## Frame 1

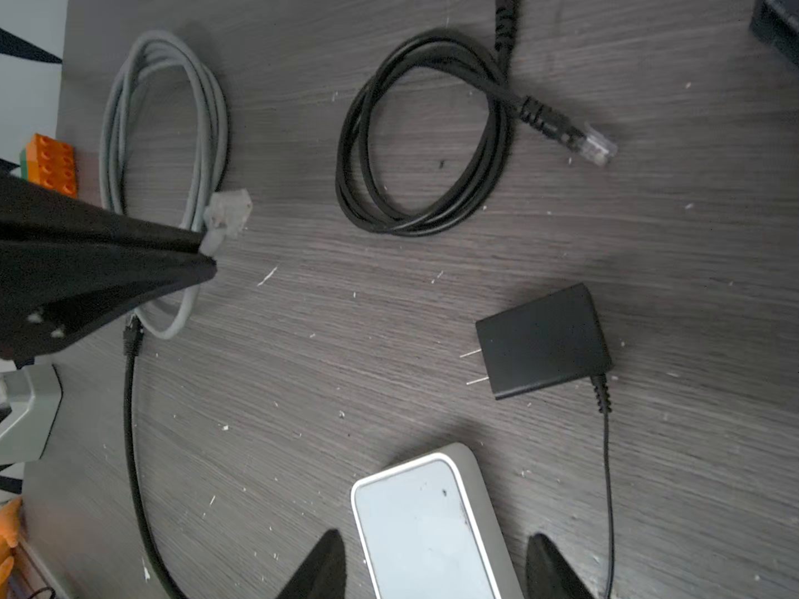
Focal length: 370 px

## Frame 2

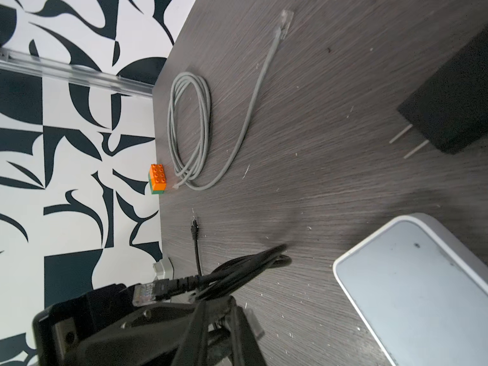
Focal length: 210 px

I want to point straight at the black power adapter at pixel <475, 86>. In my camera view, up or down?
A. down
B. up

B

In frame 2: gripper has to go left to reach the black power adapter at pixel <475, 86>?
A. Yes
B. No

B

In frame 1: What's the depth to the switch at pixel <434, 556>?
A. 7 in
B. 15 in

A

